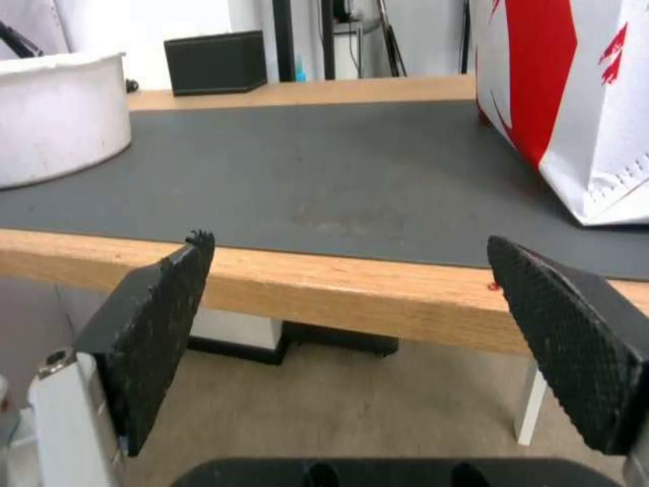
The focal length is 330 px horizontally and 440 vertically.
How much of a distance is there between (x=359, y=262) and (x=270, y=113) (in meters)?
0.415

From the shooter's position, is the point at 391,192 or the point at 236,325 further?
the point at 236,325

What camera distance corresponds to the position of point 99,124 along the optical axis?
39.9 centimetres

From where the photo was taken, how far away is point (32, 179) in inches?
14.77

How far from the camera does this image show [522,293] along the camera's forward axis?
10.5 centimetres

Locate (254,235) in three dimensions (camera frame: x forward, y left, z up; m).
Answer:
(0.269, 0.058, 0.005)

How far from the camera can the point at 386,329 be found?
21.2 centimetres

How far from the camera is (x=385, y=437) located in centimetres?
102.7

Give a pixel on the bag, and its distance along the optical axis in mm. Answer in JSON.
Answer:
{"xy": [574, 88], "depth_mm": 209}

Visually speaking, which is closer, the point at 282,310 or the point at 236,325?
the point at 282,310

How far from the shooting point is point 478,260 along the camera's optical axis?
21.5 cm

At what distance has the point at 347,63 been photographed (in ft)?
6.019

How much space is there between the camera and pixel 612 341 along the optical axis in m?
0.072

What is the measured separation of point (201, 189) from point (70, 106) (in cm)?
16.7

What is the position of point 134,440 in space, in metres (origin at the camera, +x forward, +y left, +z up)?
(0.078, 0.045, -0.035)

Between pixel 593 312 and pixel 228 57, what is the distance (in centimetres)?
78.4

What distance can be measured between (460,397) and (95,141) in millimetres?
1139
